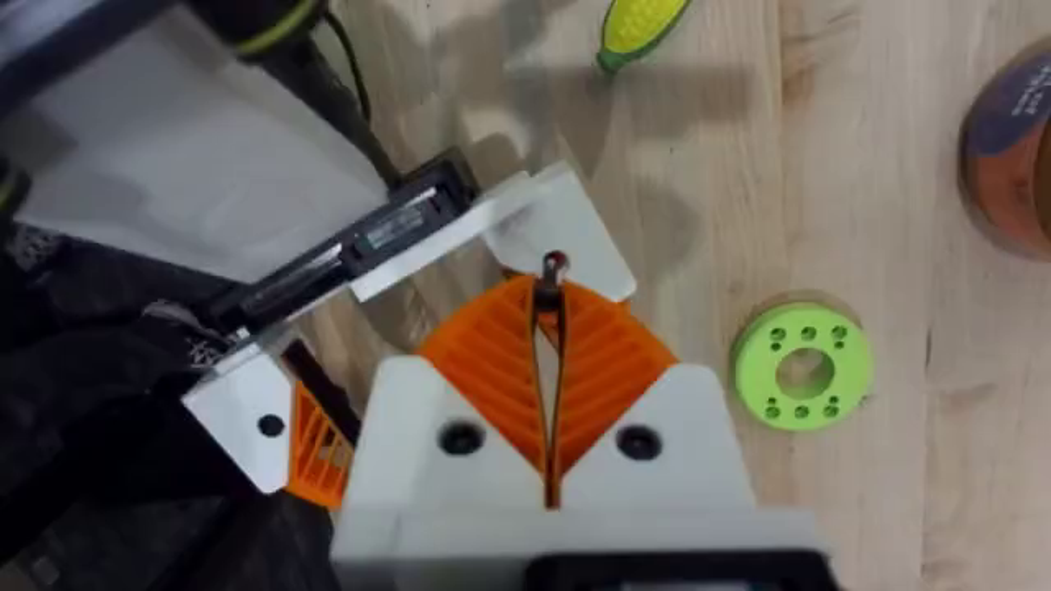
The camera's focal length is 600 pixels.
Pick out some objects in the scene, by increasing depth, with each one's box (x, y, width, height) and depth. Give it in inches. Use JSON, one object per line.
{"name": "brown jar", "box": [961, 44, 90, 215], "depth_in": 12.9}
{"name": "green plastic ring", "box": [732, 302, 142, 130], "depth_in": 15.8}

